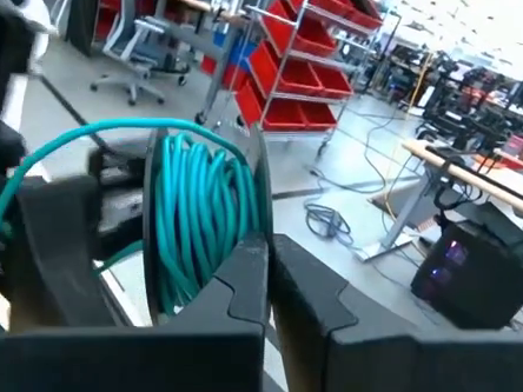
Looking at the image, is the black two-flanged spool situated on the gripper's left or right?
Left.
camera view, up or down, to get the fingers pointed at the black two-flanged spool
Up.
